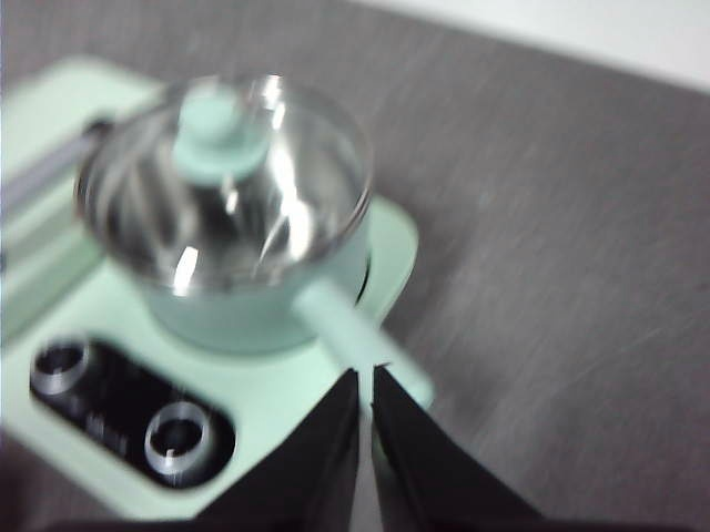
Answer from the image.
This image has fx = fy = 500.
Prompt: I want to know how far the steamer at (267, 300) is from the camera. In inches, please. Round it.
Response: 10

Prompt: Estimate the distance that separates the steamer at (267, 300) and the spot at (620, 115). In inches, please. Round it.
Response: 18

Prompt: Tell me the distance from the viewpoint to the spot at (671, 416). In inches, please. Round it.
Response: 14

